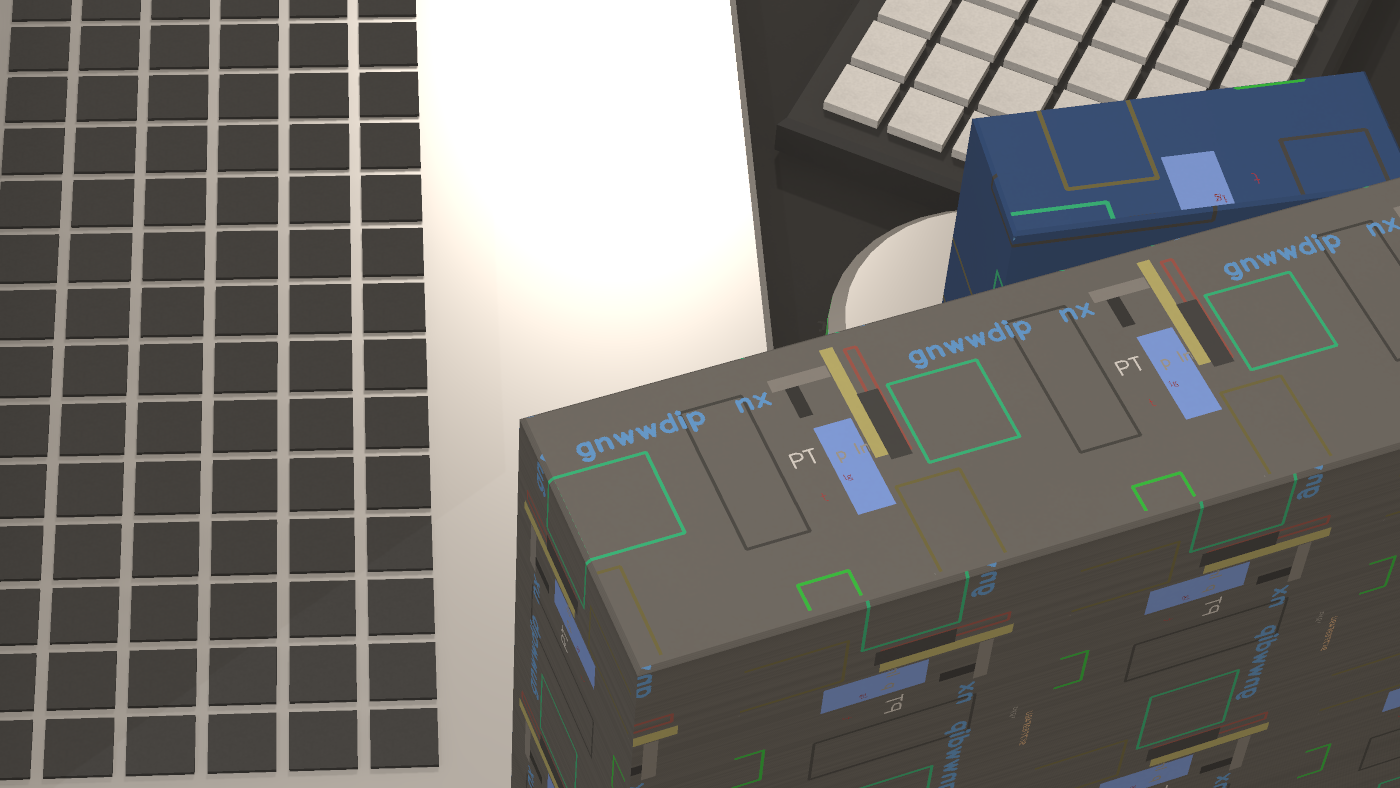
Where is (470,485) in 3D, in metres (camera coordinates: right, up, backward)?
(-0.057, -0.023, -0.893)

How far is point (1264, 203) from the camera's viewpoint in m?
0.75

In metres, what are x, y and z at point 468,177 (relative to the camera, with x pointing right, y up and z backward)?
(-0.062, 0.058, -0.958)

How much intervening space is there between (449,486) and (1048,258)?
0.20 m

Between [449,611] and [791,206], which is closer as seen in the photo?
[449,611]

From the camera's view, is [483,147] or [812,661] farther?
[483,147]

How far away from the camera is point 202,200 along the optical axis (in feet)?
3.10

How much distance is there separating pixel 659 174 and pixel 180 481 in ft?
0.53

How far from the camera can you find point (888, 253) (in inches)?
36.16

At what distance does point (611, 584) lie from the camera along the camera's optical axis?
1.851 feet

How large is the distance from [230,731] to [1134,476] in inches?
12.74

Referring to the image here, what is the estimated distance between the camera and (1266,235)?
618 mm

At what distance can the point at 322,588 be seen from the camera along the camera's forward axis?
2.854 feet

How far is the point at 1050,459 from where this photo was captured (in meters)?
0.58

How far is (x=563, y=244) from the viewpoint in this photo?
0.94m

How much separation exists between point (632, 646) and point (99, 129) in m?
0.45

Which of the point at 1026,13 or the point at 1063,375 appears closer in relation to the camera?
the point at 1063,375
